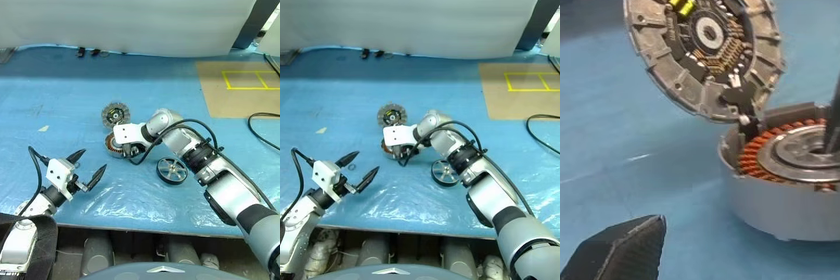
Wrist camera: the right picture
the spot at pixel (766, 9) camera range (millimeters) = 222
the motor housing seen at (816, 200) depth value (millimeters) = 151
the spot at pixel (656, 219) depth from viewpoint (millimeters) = 99
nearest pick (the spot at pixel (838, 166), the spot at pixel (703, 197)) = spot at pixel (838, 166)
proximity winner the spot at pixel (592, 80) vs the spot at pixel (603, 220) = spot at pixel (603, 220)
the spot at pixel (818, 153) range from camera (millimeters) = 181
